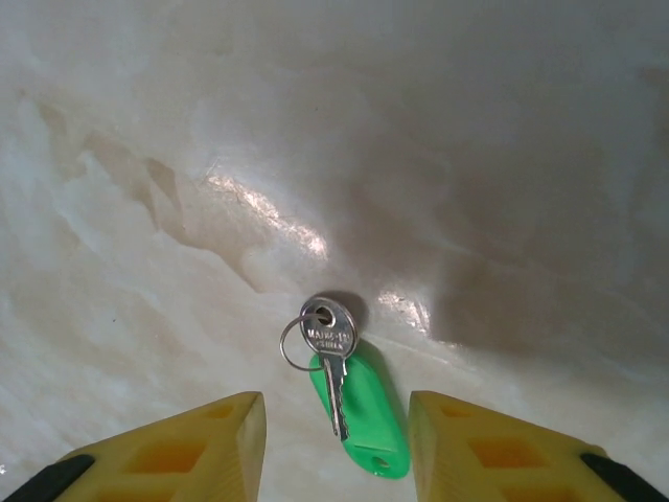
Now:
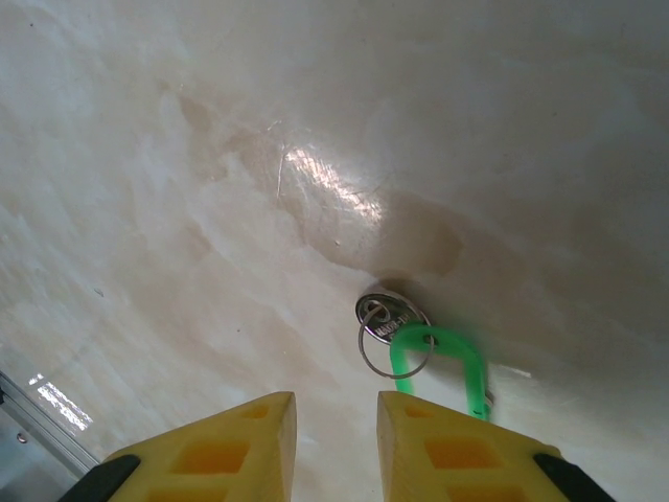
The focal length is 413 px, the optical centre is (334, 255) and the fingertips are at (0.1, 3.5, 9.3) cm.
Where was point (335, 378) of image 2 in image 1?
[202, 355]
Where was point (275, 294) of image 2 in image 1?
[141, 281]
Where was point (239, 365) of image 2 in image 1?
[121, 358]
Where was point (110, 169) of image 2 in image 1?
out of view
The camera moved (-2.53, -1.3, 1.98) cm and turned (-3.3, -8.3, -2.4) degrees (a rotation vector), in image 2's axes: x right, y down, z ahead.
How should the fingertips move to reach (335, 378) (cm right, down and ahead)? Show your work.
Same point in image 1: (202, 355)
Lens distortion: small
With the camera's turn undone = (202, 355) rotated by (3.3, 8.3, 2.4) degrees = (263, 323)
Parallax in x = 263 - 335 = -72 px
Pixels from centre = 263 - 334 = -71 px
Depth = (focal length · move right - pixels from centre · move ahead) / parallax = (413 · (-2.53) - (-71) · 1.98) / (-72) = (-1044.89 - (-140.58)) / (-72) = -904.31 / (-72) = 12.6 cm
Right of the camera = (x - centre x) · depth / focal length = (335 - 334) · 12.6 / 413 = 0.0 cm
Down from the camera = (y - centre y) · depth / focal length = (378 - 255) · 12.6 / 413 = 3.8 cm
Offset = (right, down, depth) - fingertips = (0.0, 3.8, 12.6) - (0.1, 3.5, 9.3) = (-0.1, 0.3, 3.3) cm
If I closed now, would that point be between the fingertips? no
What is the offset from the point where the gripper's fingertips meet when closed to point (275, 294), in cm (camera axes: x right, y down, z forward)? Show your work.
Same point in image 1: (141, 281)
Lens distortion: small
With the camera's turn undone = (141, 281) rotated by (3.3, 8.3, 2.4) degrees = (210, 250)
Parallax in x = 210 - 275 = -65 px
Pixels from centre = 210 - 334 = -124 px
Depth = (focal length · move right - pixels from centre · move ahead) / parallax = (413 · (-2.53) - (-124) · 1.98) / (-65) = (-1044.89 - (-245.52)) / (-65) = -799.37 / (-65) = 12.3 cm
Right of the camera = (x - centre x) · depth / focal length = (275 - 334) · 12.3 / 413 = -1.8 cm
Down from the camera = (y - centre y) · depth / focal length = (294 - 255) · 12.3 / 413 = 1.2 cm
Offset = (right, down, depth) - fingertips = (-1.8, 1.2, 12.3) - (0.1, 3.5, 9.3) = (-1.9, -2.3, 3.0) cm
If I closed now, would that point be between the fingertips? no
